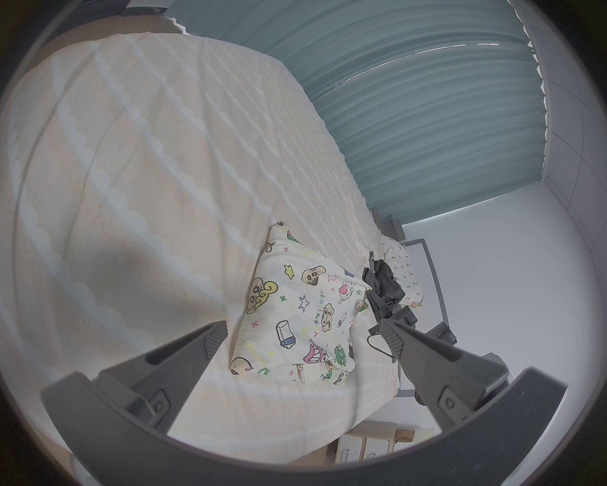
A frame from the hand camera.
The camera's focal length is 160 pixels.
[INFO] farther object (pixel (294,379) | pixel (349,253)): Pixel (349,253).
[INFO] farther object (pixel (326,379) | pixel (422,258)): Pixel (422,258).
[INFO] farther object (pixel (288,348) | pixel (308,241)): Pixel (308,241).
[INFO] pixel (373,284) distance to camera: 69.0 cm.
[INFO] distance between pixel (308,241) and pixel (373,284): 49.6 cm.
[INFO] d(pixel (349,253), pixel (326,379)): 41.3 cm.
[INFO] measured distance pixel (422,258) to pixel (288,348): 179.8 cm.
